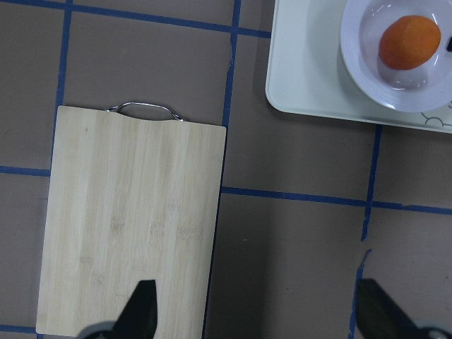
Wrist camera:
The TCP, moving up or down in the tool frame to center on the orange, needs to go 20 cm up.
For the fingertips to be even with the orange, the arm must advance 31 cm.
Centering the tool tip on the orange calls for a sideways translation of 23 cm to the right.
